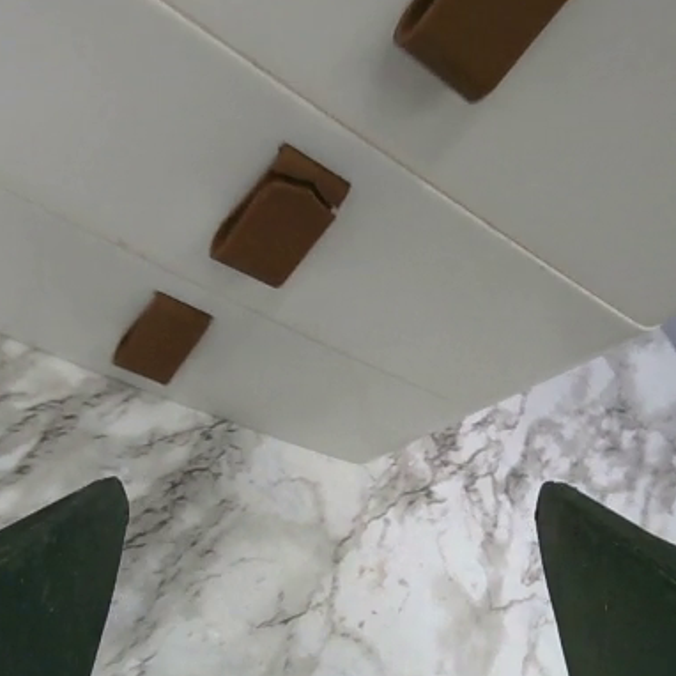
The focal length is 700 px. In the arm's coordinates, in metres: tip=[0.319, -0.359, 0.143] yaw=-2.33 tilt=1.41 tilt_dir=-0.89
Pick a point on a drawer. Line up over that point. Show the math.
Drawer: at (78, 92)
Where the gripper would land: (115, 605)
Offset right in the image ≈ -0.068 m
Offset up in the image ≈ 0.077 m
Image right, in the arm's axes = (cos(yaw), sin(yaw)) = (cos(-2.33), sin(-2.33)) = (-0.688, -0.725)
Image up, in the arm's axes = (-sin(yaw), cos(yaw)) = (0.725, -0.688)
Move = offset right * image right + offset up * image up = -0.068 * (-0.688, -0.725) + 0.077 * (0.725, -0.688) = (0.103, -0.004) m
Goal = tip + move = (0.319, -0.359) + (0.103, -0.004) = (0.422, -0.363) m
Distance to move = sqrt(0.103^2 + (-0.004)^2) = 0.103 m
Lined up before moving (within 0.02 m)? 0.103 >= 0.02, so no
